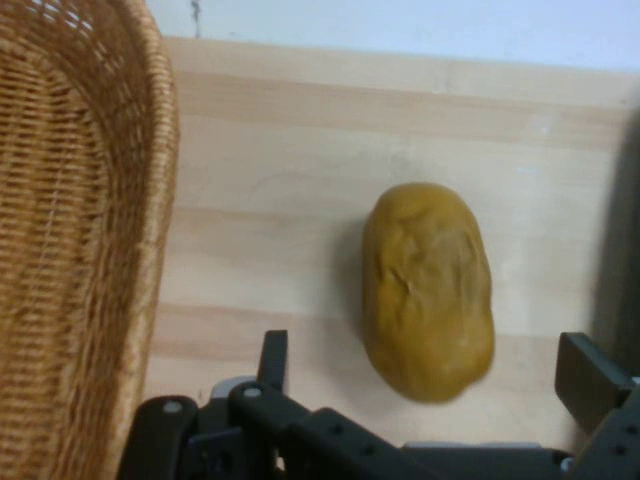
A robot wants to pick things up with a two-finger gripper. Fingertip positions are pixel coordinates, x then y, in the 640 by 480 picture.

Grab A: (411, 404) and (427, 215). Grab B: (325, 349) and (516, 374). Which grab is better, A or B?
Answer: B

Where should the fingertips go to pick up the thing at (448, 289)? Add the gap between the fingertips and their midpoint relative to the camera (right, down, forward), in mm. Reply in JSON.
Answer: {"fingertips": [[337, 292], [501, 296]], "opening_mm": 72, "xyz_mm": [44, 24, 266]}

